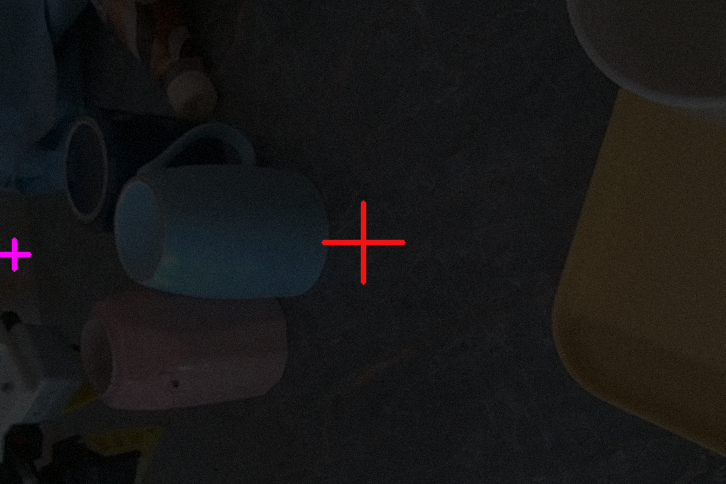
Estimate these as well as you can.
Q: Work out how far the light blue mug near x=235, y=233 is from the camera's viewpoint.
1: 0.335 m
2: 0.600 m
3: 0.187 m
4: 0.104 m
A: 1
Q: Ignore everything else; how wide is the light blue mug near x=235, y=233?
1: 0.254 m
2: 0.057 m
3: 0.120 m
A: 3
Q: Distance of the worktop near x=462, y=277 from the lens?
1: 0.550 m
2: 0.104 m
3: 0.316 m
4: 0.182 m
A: 3
